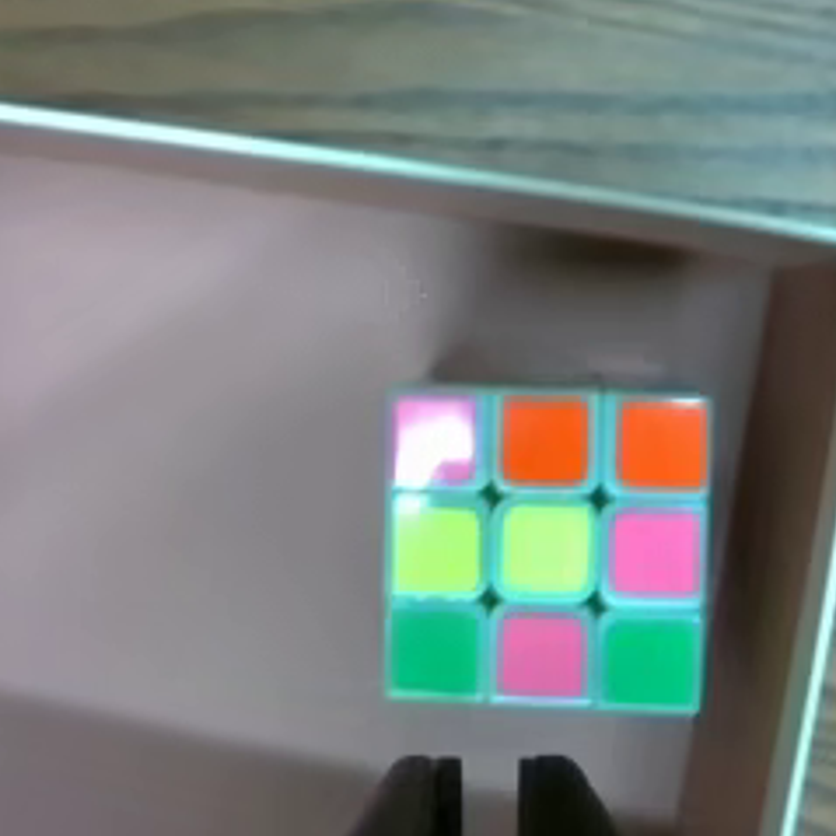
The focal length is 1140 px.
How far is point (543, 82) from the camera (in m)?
0.245
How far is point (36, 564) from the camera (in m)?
0.264
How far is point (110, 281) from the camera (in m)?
0.257
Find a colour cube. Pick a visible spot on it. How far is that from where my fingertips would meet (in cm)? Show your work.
Where the fingertips would meet: pixel (463, 821), depth: about 9.5 cm
Colour cube: pixel (550, 480), depth: about 19.3 cm
Ahead = object depth - fingertip depth = 19.3 - 9.5 = 9.8 cm
Right of the fingertips: about 1.5 cm
Down from the fingertips: about -2.2 cm
Distance = sqrt(ahead^2 + right^2 + down^2) = sqrt(9.8^2 + 1.5^2 + (-2.2)^2) = 10.2 cm
